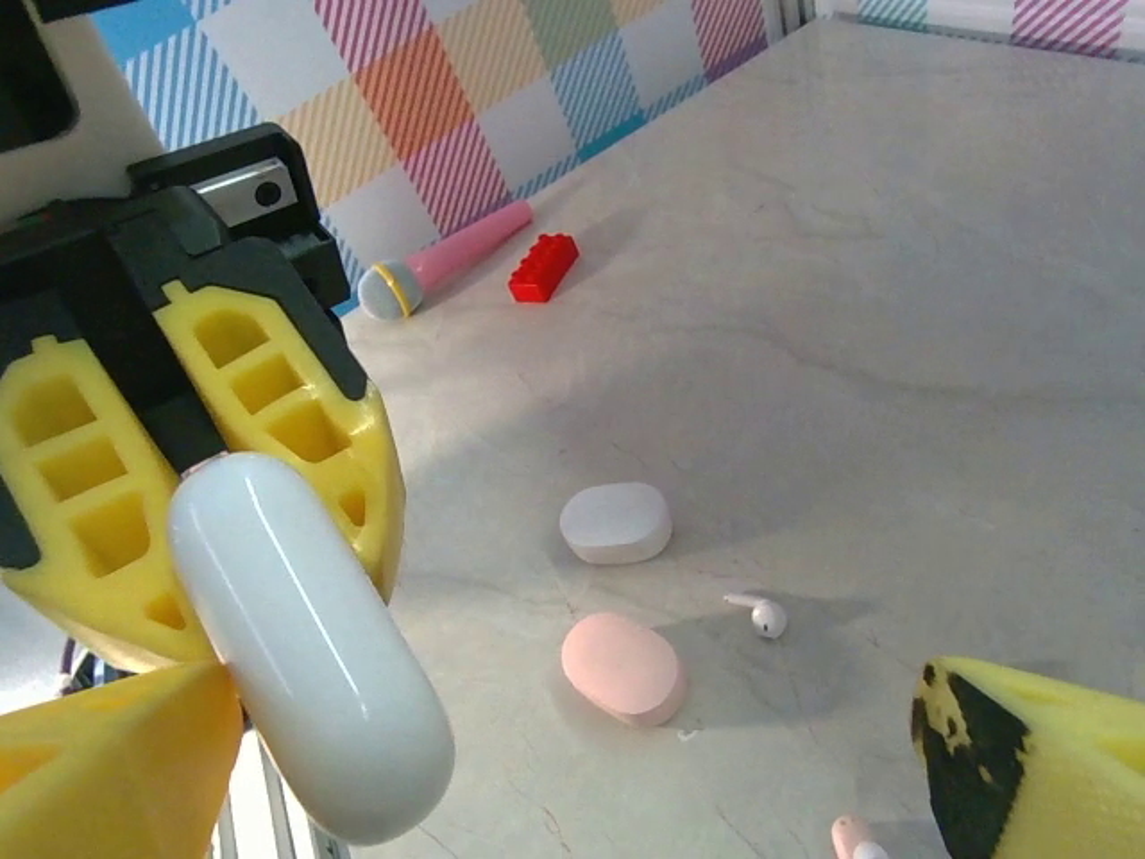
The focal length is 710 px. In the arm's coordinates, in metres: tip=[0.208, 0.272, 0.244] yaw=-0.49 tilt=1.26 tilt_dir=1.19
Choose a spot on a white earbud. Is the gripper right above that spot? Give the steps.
White earbud: at (770, 618)
Going straight down, the gripper lands: below the picture
Error right in the picture ≈ 0.024 m
Error up in the picture ≈ 0.126 m
Picture right, in the arm's axes = (cos(yaw), sin(yaw)) = (cos(-0.49), sin(-0.49)) = (0.882, -0.471)
Picture up, in the arm's axes = (-sin(yaw), cos(yaw)) = (0.471, 0.882)
Move = error right × picture right + error up × picture up = 0.024 × (0.882, -0.471) + 0.126 × (0.471, 0.882) = (0.081, 0.100) m
Goal = tip + move = (0.208, 0.272) + (0.081, 0.100) = (0.289, 0.372) m
Length of the move = √(0.081² + 0.100²) = 0.129 m
Lined up (within 0.02 m)? 0.129 ≥ 0.02, so no
